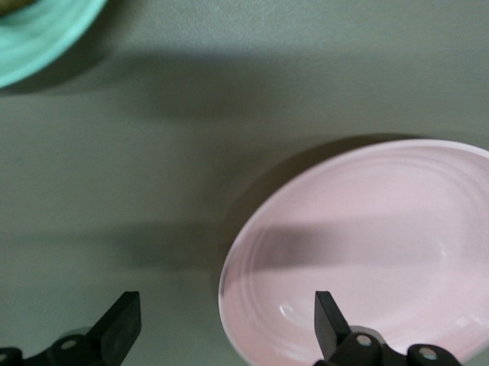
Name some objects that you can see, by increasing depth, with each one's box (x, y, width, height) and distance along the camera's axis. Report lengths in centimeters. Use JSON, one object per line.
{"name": "turquoise bowl", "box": [0, 0, 106, 88], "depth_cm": 13.1}
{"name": "pink bowl", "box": [219, 140, 270, 226], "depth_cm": 18.9}

